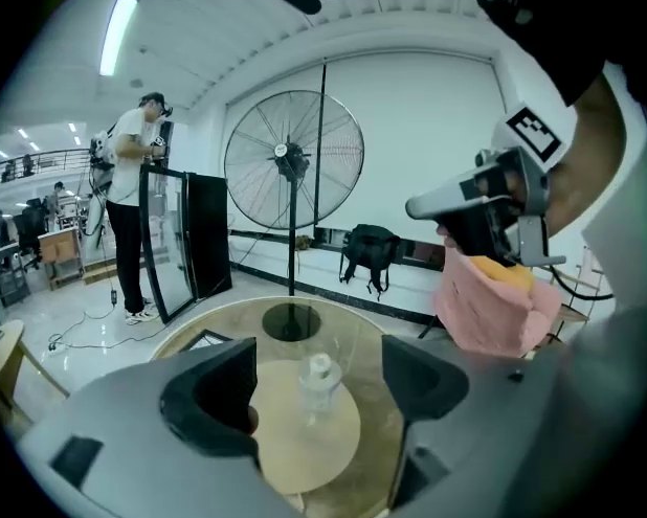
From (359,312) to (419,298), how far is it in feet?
1.755

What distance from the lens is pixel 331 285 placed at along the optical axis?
1487 millimetres

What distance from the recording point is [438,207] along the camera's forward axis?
4.97 inches

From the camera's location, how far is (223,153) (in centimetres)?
210.8

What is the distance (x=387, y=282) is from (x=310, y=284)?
749 millimetres

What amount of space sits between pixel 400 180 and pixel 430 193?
1367mm

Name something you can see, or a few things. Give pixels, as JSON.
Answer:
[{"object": "standing fan", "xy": [293, 158]}, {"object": "person", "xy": [130, 198]}, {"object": "container", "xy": [319, 379]}]

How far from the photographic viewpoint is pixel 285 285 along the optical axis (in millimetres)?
1725

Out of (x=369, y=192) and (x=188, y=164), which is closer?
(x=369, y=192)

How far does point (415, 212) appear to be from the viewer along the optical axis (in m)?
0.150

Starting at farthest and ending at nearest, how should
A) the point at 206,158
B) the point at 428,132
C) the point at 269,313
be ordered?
1. the point at 206,158
2. the point at 428,132
3. the point at 269,313

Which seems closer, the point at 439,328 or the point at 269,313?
the point at 269,313

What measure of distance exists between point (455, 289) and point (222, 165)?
331.0cm

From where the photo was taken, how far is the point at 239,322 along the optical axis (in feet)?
1.522

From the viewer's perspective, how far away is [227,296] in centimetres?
138.2

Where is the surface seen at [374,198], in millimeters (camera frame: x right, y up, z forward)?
(462, 555, 1345)

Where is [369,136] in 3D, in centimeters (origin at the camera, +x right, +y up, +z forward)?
(42.1, 114.0, 121.2)

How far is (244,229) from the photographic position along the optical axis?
2139 mm
